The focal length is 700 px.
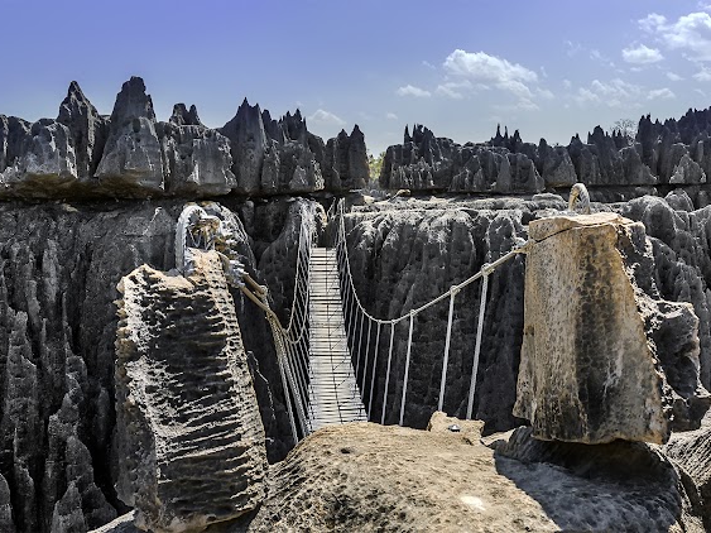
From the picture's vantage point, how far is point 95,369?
11.8 m

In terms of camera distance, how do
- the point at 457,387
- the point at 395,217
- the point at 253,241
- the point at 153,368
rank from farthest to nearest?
1. the point at 253,241
2. the point at 395,217
3. the point at 457,387
4. the point at 153,368

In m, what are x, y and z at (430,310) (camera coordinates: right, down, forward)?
(1.03, 0.60, 9.67)

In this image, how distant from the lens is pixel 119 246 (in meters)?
12.1

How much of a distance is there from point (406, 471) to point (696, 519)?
118 centimetres

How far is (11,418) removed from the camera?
11.0m

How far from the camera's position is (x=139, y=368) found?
105 inches

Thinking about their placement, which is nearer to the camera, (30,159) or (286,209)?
(30,159)

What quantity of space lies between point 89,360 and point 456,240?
6.44 m

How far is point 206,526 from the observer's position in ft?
8.52

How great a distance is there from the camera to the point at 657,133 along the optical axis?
21.7m

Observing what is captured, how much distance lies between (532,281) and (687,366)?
0.80 meters

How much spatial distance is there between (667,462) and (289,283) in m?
10.3

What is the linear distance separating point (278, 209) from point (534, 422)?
38.0ft

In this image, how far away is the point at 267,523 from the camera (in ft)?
8.59

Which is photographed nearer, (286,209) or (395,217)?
(395,217)

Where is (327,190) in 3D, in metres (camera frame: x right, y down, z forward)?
(-0.62, -1.71, 15.80)

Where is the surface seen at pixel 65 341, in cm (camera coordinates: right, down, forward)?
(-475, 123, 1159)

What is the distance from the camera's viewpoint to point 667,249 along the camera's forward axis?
9864mm

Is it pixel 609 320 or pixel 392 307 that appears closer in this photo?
pixel 609 320

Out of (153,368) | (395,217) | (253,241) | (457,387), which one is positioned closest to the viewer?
(153,368)

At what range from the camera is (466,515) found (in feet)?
7.84

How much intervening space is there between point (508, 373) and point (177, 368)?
268 inches
